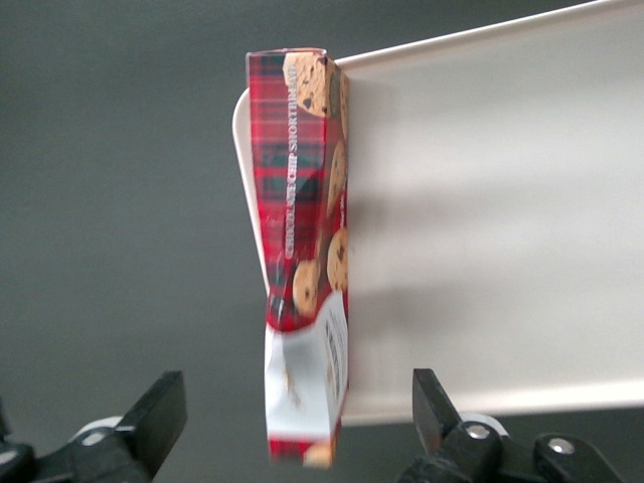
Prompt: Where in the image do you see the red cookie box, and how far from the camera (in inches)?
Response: x=299, y=191, 7 inches

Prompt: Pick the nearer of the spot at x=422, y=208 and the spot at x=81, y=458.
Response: spot at x=81, y=458

